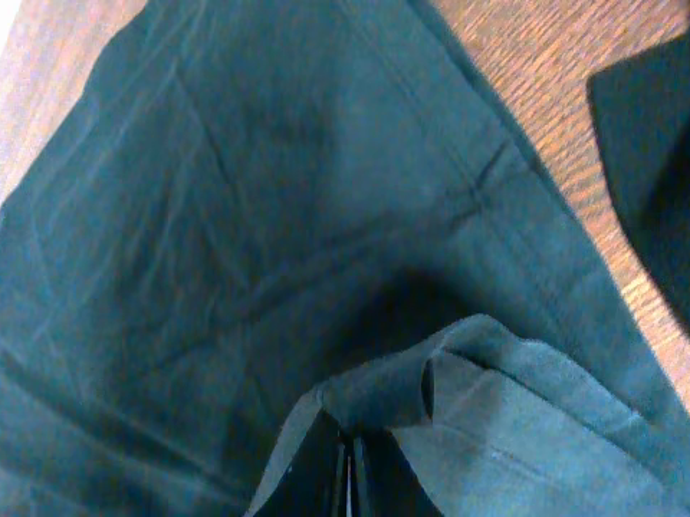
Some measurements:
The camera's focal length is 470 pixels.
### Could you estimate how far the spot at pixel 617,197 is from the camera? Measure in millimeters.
166 mm

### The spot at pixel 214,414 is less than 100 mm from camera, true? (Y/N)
N

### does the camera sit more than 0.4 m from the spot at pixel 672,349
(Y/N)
N

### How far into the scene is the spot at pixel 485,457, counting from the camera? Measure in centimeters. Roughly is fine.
18 cm

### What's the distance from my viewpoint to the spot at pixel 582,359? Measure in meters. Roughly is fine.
0.17 m

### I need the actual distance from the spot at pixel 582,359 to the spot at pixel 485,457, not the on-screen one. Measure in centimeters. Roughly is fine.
5 cm

